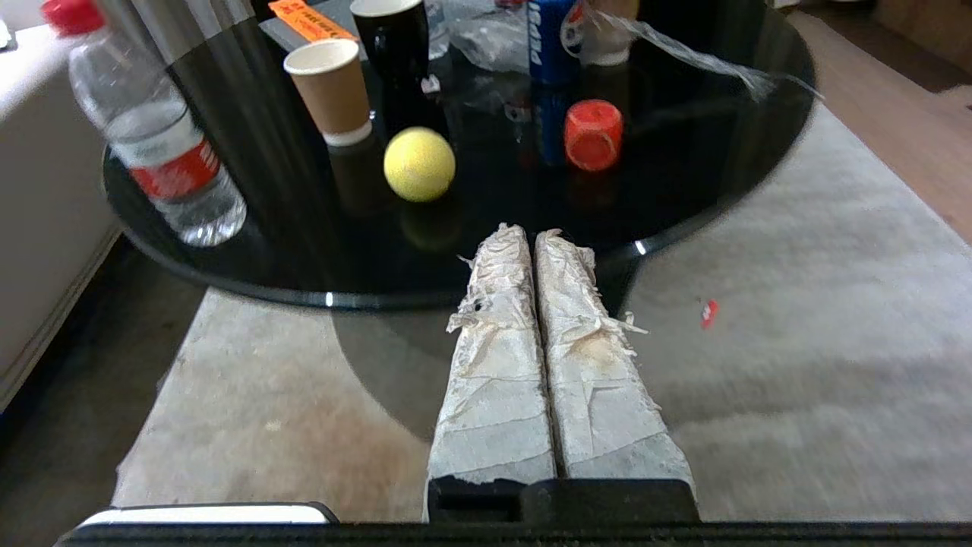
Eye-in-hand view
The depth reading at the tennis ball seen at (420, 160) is 43 cm.
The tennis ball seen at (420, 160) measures 6 cm across.
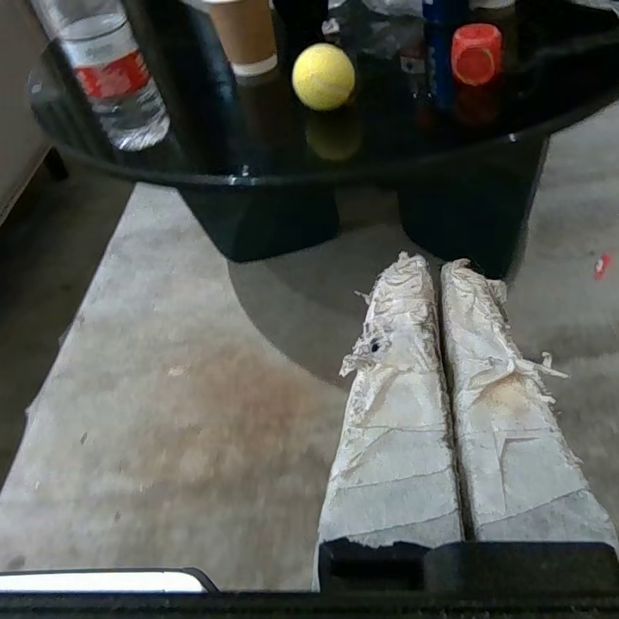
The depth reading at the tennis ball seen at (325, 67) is 57 cm.
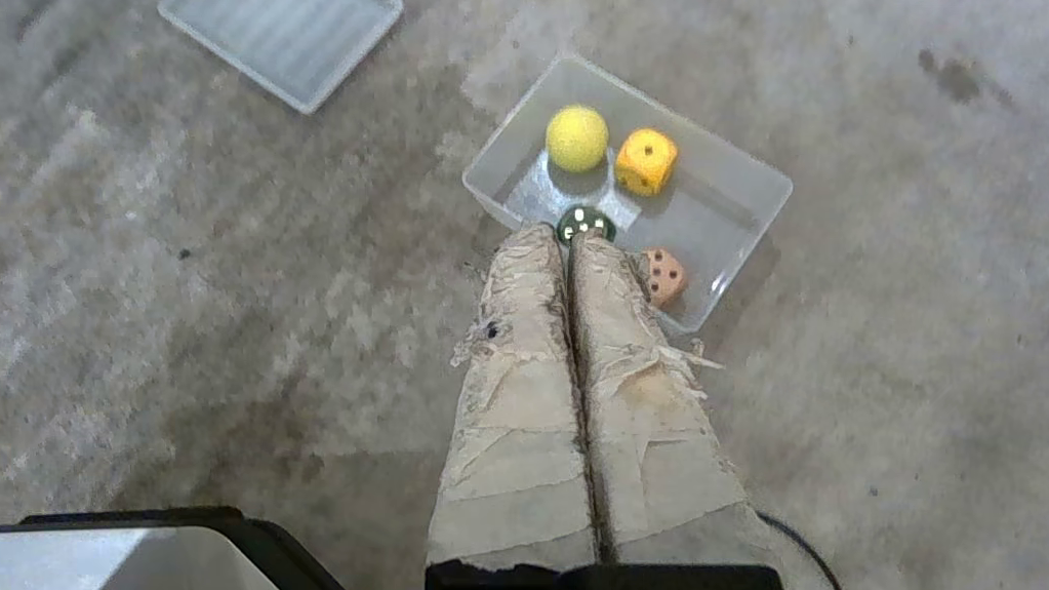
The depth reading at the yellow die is 64 cm.
